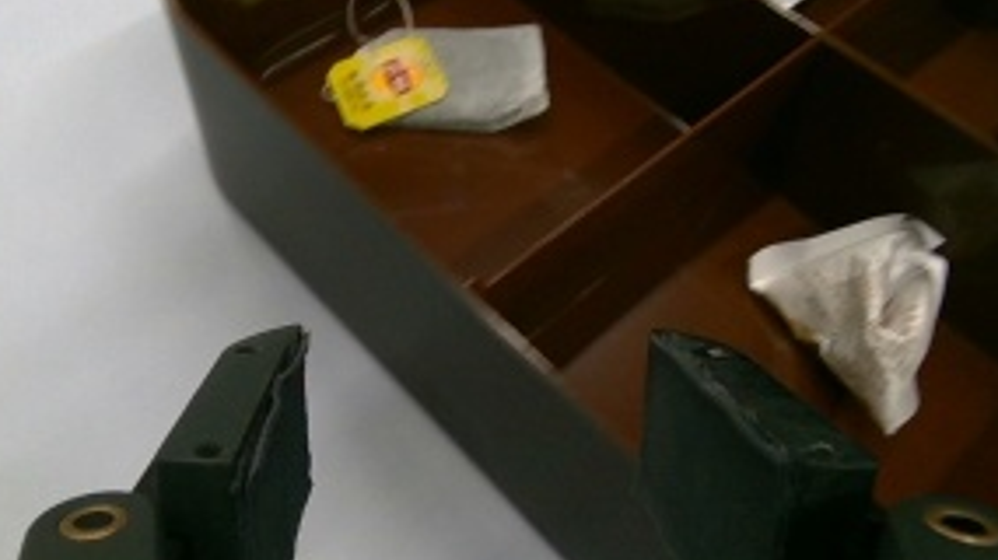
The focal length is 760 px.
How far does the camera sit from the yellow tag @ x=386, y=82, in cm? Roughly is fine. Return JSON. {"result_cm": 23}
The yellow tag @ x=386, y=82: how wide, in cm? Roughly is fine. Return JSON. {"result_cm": 3}
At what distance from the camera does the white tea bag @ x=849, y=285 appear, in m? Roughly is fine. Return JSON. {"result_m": 0.19}
